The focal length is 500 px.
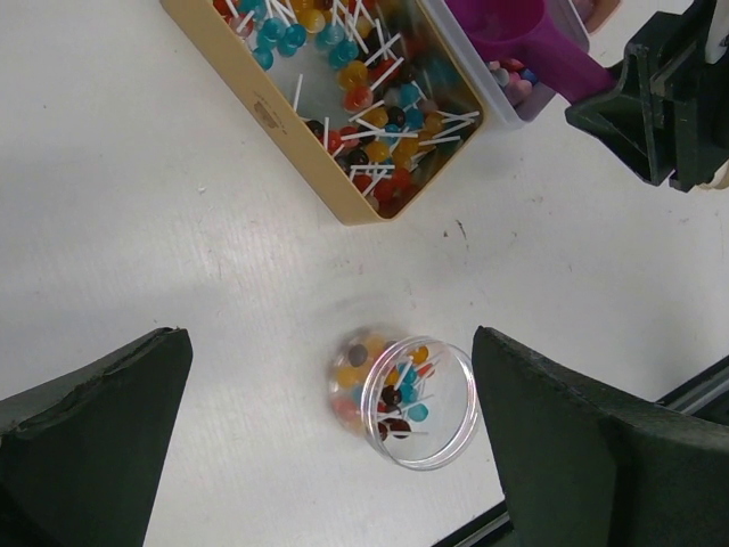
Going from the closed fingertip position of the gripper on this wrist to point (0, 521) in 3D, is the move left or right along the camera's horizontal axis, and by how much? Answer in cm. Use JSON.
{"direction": "left", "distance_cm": 3.9}

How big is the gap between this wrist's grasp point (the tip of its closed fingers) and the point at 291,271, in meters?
0.183

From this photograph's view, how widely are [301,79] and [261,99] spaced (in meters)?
0.045

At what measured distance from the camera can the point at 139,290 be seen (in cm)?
28.1

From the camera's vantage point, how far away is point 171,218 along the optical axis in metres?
0.289

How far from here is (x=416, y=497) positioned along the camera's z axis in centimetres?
38.0

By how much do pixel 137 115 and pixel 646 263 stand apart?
474 mm

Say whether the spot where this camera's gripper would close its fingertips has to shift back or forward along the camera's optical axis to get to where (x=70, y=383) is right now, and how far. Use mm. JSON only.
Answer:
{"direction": "back", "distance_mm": 55}

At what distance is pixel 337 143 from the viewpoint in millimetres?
322

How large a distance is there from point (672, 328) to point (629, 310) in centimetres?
7.3

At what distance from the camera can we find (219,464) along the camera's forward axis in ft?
1.005

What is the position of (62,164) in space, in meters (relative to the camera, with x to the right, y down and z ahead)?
(-0.166, -0.060, 0.260)

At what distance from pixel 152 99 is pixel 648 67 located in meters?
0.256

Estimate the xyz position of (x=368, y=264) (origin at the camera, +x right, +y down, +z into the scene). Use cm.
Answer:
(0.2, -0.6, 35.4)

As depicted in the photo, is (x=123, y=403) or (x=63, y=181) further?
(x=63, y=181)

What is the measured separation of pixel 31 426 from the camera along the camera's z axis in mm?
72

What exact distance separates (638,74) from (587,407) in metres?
0.213

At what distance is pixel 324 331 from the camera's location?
13.33 inches

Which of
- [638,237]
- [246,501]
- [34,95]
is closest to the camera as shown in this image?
[34,95]

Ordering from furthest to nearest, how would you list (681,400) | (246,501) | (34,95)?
(681,400), (246,501), (34,95)

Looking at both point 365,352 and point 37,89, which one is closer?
point 37,89

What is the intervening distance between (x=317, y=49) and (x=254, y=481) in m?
0.290

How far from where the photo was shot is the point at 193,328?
0.973 feet

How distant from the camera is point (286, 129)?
0.290 m

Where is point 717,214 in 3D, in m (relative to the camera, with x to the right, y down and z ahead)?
(0.382, -0.064, 0.557)

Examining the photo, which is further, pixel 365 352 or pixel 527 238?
pixel 527 238

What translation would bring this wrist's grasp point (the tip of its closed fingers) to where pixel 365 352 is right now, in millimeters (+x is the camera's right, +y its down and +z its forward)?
(11, 35, 193)
